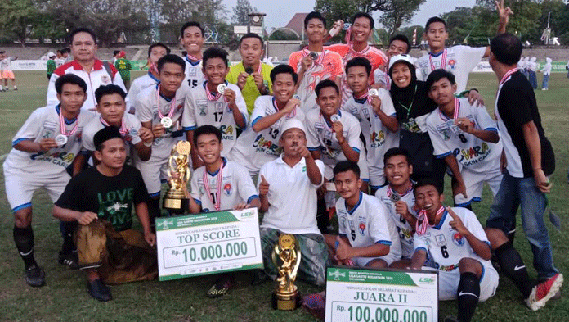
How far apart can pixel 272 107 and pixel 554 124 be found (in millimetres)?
10692

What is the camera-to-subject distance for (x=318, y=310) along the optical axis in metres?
3.90

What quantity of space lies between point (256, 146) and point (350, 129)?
107 cm

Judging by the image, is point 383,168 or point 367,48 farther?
point 367,48

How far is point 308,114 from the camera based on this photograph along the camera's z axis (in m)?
5.51

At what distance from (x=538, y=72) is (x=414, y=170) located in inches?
1457

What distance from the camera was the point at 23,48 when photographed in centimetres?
5800

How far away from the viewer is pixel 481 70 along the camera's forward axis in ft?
134

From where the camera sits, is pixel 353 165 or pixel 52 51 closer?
pixel 353 165

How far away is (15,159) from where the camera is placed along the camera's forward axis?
4777 millimetres

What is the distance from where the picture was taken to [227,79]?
20.1 ft

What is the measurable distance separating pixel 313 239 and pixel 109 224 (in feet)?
5.71

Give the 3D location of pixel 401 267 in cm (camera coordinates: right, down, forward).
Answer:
(99, 90, 450)

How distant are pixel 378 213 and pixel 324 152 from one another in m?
1.30

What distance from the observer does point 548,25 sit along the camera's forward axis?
66625mm

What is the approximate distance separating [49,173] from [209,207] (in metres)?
1.50

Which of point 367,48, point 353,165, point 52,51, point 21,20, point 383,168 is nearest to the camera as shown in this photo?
point 353,165

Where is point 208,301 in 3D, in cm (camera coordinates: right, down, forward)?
(-61, 112, 426)

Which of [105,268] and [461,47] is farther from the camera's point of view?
[461,47]

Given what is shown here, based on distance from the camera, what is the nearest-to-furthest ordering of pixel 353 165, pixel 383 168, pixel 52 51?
pixel 353 165, pixel 383 168, pixel 52 51

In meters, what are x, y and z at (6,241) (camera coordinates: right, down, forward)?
(-2.94, 0.85, 5.63)

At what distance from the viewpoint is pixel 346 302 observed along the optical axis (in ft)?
11.9

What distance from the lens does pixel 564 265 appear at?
15.8ft
